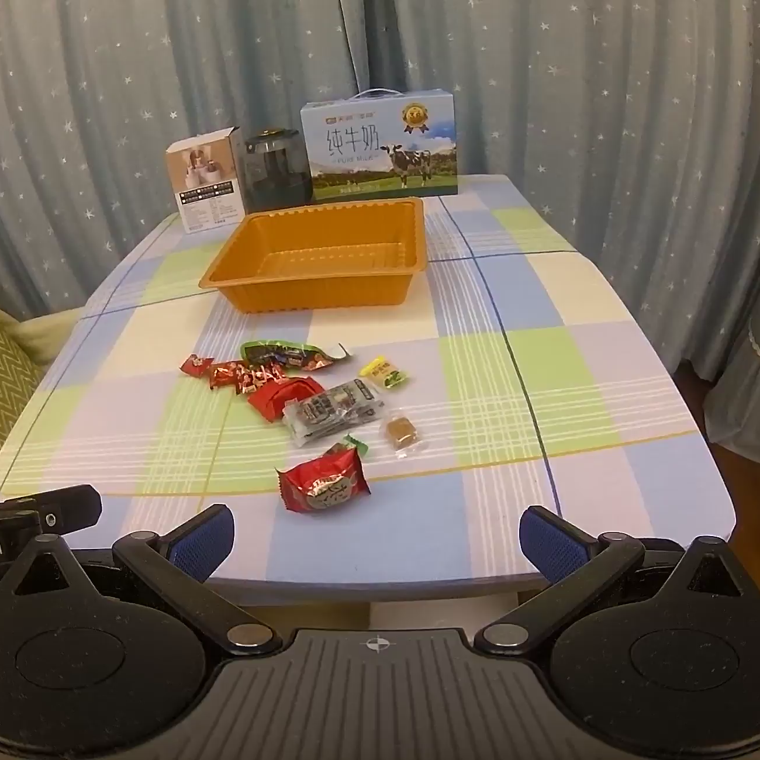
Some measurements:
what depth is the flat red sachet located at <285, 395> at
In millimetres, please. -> 400 mm.
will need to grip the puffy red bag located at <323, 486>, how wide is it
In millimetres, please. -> 37 mm.
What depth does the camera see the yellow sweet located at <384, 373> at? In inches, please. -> 16.6 in.
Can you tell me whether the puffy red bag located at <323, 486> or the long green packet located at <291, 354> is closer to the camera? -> The puffy red bag.
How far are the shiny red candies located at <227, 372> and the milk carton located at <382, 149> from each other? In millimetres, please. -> 531 mm.
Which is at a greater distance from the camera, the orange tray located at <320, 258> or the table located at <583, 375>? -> The orange tray.
